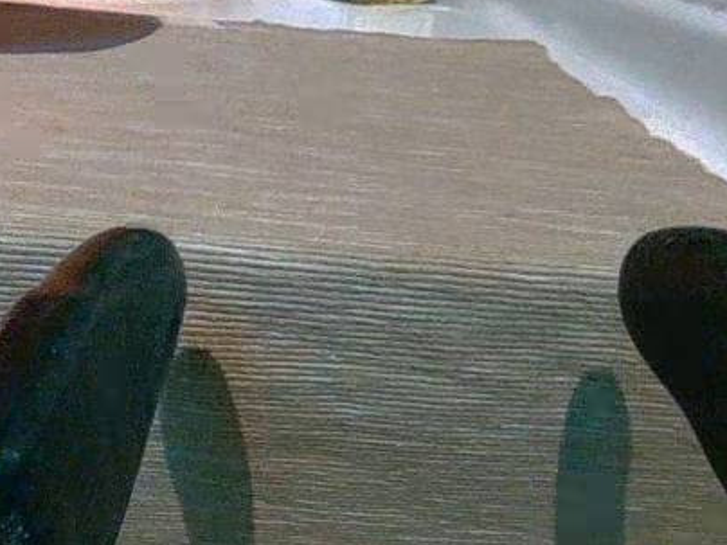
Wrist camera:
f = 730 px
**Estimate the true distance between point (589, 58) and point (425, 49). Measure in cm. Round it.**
7 centimeters

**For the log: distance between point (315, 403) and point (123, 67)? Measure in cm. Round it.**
I get 14 centimeters.

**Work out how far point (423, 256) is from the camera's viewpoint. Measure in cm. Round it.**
Its depth is about 12 centimeters.

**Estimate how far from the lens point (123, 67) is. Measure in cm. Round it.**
Point (123, 67) sits about 22 centimeters away.

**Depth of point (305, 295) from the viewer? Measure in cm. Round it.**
12 centimeters from the camera.

